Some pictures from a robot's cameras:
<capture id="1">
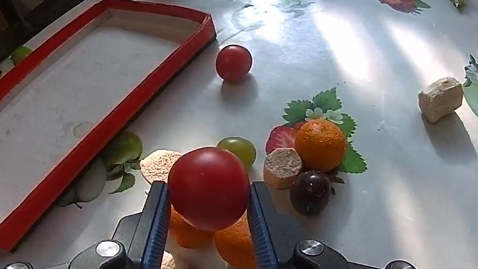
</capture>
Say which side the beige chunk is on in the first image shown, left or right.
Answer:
right
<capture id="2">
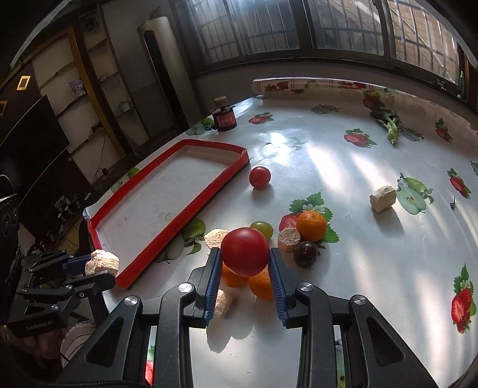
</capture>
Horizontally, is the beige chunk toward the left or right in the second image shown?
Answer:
right
